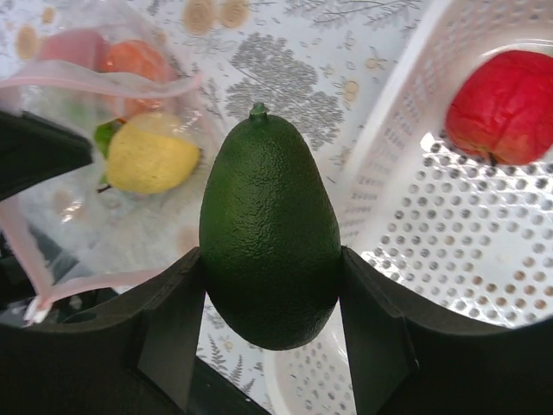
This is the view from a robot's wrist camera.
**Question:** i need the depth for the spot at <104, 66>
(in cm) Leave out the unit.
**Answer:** 32.1

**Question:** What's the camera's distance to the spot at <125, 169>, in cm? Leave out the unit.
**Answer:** 30.7

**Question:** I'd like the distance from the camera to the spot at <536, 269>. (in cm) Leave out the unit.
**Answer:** 24.5

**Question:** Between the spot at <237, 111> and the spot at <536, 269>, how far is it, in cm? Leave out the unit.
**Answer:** 28.3

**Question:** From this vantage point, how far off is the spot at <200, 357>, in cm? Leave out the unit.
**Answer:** 38.2

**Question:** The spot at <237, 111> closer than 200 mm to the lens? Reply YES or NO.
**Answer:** NO

